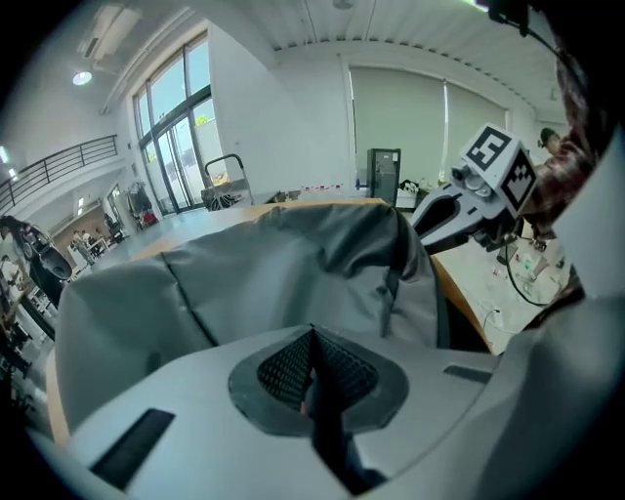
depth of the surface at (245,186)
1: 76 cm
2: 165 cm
2
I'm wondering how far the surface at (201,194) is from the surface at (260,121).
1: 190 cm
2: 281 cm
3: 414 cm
1
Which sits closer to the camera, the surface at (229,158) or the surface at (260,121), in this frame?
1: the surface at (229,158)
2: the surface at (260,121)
2
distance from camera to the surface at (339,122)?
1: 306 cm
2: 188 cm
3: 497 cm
2
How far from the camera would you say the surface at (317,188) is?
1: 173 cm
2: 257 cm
2
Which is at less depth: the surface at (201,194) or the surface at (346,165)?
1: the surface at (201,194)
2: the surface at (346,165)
2
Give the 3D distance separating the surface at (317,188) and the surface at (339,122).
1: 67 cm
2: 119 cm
2
